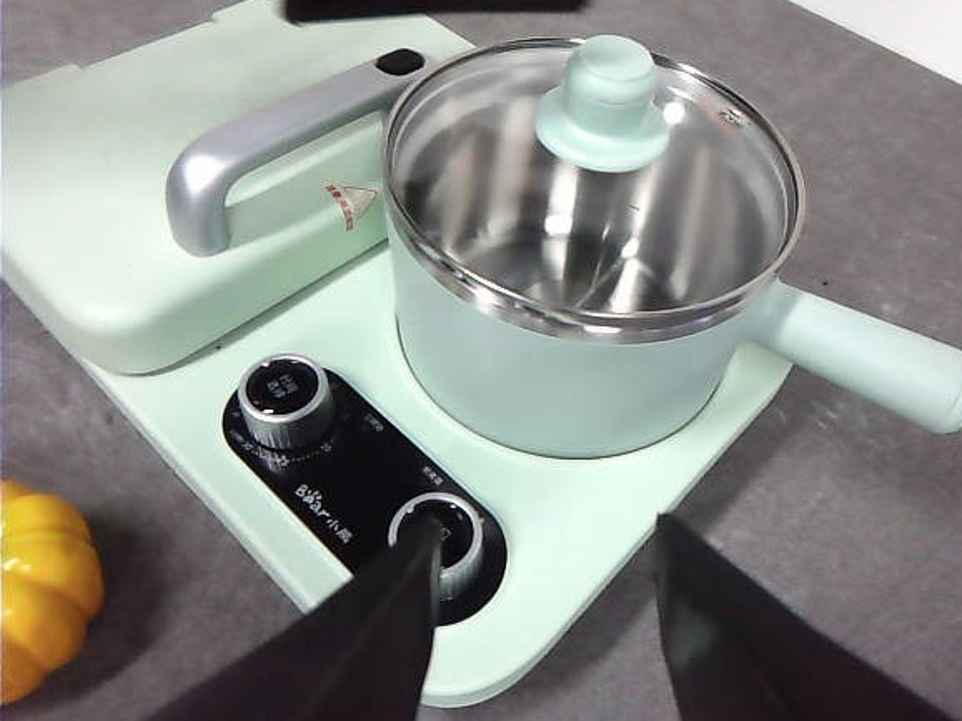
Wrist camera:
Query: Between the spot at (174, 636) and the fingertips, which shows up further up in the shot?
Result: The fingertips are further up in the shot.
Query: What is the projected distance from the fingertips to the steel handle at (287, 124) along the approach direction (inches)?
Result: Close to 8.5 inches.
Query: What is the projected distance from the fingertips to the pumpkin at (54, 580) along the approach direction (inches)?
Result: Close to 4.6 inches.
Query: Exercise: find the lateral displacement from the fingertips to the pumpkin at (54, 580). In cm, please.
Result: I'd say 17.5 centimeters left.
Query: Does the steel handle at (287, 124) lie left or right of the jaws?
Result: Confirmed: left.
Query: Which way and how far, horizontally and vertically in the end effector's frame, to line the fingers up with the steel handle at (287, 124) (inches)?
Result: It's 4.1 inches left and 2.0 inches up.
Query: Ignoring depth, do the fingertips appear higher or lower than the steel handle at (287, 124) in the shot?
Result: In the shot, the fingertips appear lower than the steel handle at (287, 124).
